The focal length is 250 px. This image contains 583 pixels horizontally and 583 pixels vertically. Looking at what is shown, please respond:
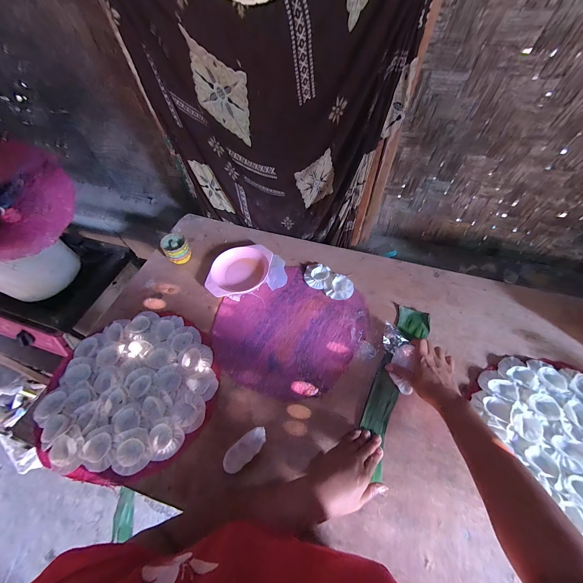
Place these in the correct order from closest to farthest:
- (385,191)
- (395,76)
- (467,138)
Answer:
(395,76), (467,138), (385,191)

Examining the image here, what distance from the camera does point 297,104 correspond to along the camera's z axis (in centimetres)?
46.7

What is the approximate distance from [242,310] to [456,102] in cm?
63.7

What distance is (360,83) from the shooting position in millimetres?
414

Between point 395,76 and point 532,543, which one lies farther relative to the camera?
point 395,76

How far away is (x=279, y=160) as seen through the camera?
571mm

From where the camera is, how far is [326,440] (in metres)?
0.47

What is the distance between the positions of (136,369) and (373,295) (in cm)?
56.0

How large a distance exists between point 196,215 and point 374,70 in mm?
592

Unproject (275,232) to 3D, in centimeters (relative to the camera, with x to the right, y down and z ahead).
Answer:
(-4.9, -18.0, 76.1)

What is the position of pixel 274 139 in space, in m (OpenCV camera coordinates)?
(-0.036, -0.327, 0.533)

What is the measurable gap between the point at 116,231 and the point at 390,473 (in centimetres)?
131.0

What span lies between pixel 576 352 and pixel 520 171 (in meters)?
0.42

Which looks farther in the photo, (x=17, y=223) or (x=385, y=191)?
(x=385, y=191)

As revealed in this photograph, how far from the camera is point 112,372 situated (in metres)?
0.52

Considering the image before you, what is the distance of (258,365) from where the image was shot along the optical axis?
53.9 centimetres

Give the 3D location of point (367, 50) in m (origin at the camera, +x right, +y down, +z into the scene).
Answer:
(0.116, -0.368, 0.379)

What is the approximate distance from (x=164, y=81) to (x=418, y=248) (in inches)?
30.90

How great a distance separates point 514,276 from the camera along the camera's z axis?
2.047ft

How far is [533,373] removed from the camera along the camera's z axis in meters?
0.49

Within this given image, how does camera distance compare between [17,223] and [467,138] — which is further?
[467,138]

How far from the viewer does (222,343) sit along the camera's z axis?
22.24 inches

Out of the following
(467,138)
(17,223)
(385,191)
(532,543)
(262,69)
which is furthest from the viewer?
(385,191)
